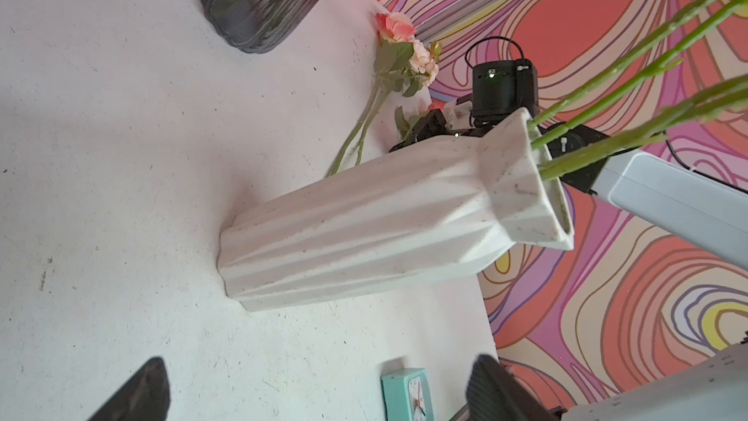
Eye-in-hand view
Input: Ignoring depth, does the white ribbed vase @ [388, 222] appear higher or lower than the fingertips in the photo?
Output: higher
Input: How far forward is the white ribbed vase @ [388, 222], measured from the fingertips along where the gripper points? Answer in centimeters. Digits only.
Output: 11
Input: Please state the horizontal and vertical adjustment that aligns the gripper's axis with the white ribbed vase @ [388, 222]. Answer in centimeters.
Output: right 4; down 3
